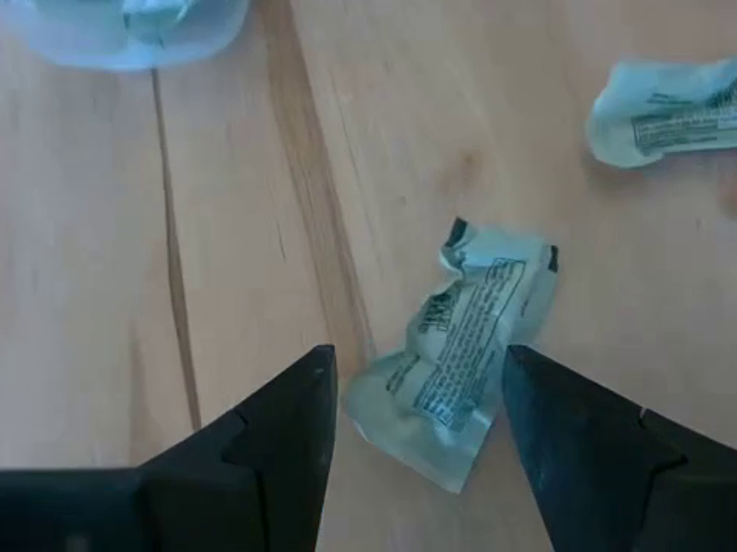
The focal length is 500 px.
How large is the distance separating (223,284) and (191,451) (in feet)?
0.212

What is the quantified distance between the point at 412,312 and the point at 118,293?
7.3cm

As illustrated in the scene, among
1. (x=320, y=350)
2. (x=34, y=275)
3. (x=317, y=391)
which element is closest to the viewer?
(x=317, y=391)

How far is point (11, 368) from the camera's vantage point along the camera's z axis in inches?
4.79

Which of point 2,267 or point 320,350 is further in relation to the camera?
point 2,267

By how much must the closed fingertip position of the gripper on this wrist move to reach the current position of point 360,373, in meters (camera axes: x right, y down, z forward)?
(-0.014, 0.002, 0.002)

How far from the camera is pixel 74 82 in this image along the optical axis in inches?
5.79

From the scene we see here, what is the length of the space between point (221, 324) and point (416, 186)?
58mm

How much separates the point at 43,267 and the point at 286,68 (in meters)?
0.084

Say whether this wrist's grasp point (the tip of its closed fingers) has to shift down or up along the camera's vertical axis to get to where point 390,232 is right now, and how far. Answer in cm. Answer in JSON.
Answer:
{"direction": "up", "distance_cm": 3.1}

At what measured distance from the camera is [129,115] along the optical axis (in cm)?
14.1

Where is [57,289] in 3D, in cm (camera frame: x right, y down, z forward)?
(-7.9, 0.3, 12.7)

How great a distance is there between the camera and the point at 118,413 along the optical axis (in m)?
0.115

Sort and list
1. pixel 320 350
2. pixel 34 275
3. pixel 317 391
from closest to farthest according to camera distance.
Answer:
1. pixel 317 391
2. pixel 320 350
3. pixel 34 275

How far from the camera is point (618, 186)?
118mm

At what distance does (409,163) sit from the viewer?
0.414 ft

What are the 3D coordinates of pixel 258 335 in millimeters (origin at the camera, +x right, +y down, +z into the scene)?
(-26, 14, 117)

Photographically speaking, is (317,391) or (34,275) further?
(34,275)

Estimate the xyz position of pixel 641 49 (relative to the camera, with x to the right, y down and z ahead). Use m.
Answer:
(0.071, -0.059, 0.128)

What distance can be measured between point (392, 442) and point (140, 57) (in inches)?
4.87

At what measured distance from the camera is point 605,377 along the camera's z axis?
0.105 meters

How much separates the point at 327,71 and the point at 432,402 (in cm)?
9.3

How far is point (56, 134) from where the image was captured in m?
0.142

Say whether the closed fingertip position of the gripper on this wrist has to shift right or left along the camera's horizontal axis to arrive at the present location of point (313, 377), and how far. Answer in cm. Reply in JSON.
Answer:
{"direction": "left", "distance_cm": 2.2}

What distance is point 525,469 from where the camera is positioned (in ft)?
0.308

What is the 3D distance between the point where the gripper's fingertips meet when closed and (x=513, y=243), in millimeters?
35
